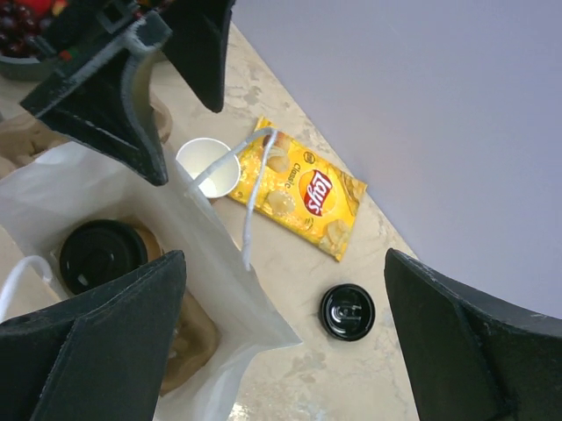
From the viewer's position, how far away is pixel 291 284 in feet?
1.838

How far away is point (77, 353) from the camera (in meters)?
0.072

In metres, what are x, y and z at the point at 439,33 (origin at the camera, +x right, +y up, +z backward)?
(0.200, 0.241, -0.452)

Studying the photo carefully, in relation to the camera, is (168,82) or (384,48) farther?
(168,82)

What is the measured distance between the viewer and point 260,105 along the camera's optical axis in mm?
649

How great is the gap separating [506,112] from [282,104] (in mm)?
381

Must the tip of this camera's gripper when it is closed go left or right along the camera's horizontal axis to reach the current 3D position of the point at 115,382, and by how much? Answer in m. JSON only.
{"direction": "left", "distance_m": 0.043}

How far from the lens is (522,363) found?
62mm

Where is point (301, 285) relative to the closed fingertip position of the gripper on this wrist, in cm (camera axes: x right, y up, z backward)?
(2.4, -9.7, -41.9)

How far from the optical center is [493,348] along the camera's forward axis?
0.232ft

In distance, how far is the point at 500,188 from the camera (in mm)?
509

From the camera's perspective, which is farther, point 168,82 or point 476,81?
point 168,82

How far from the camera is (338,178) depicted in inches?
25.31

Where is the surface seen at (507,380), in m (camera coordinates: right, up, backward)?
(0.043, -0.032, -0.066)

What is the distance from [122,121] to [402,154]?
500 mm

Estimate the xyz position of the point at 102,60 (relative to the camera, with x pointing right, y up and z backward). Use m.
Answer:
(-0.079, 0.066, -0.146)

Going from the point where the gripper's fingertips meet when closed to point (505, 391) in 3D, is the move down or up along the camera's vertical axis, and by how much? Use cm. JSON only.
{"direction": "down", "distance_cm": 1.7}

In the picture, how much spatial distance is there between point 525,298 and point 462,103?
35.2 cm

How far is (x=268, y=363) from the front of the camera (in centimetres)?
50.6

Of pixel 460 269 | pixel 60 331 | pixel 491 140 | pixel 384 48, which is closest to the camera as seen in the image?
pixel 60 331

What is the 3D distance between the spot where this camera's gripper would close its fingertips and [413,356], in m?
0.063

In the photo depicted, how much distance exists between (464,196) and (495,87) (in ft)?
0.578

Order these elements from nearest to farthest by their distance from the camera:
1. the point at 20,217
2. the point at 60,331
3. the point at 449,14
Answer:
the point at 60,331, the point at 20,217, the point at 449,14

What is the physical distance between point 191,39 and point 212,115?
368mm

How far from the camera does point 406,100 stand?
1.755ft

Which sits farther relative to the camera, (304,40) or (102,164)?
(304,40)

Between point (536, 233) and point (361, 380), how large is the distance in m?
0.352
